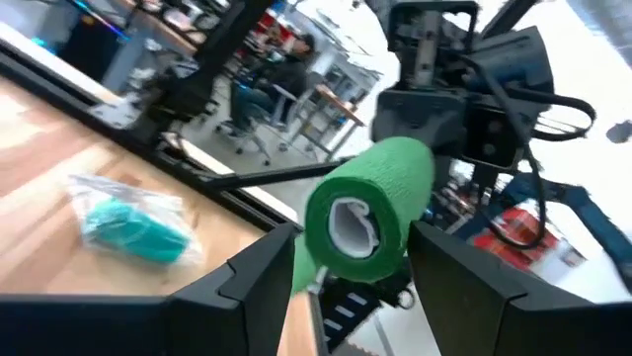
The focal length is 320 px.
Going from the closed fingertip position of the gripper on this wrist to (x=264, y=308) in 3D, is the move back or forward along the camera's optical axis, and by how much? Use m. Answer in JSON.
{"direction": "back", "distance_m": 0.042}

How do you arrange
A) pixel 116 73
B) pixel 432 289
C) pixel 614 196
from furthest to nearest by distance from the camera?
pixel 614 196 → pixel 116 73 → pixel 432 289

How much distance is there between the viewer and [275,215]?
0.670m

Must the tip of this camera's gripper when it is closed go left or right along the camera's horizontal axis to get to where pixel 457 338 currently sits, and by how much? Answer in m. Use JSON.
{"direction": "right", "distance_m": 0.022}

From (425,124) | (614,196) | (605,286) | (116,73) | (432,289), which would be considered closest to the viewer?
(432,289)

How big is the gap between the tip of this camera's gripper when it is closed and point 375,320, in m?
2.470

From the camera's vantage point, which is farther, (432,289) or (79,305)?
(432,289)

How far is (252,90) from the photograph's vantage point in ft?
9.322

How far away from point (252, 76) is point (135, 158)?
96.95 inches

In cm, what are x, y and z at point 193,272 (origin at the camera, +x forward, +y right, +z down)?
(40.7, -16.0, 11.7)

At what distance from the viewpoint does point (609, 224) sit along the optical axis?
544 mm

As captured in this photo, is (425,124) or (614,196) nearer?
(425,124)

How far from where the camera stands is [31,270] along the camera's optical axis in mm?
278

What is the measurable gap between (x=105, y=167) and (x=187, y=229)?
14.6 centimetres

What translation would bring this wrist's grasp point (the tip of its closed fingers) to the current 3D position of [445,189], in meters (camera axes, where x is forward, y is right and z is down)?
(0.145, 0.092, -0.012)

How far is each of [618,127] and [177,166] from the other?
4.480m

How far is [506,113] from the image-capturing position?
23.5 cm

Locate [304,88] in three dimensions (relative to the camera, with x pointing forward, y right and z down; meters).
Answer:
(3.096, -0.129, -0.890)

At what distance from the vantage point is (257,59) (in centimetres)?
276.2

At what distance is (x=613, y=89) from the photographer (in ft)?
10.816

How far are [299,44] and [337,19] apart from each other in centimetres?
68.6

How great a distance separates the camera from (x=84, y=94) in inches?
20.84

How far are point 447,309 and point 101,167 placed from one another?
1.658 ft

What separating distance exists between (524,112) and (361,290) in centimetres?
53.8

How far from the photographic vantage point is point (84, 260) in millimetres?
319

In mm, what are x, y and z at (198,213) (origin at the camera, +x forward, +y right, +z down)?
(524, -195, 53)
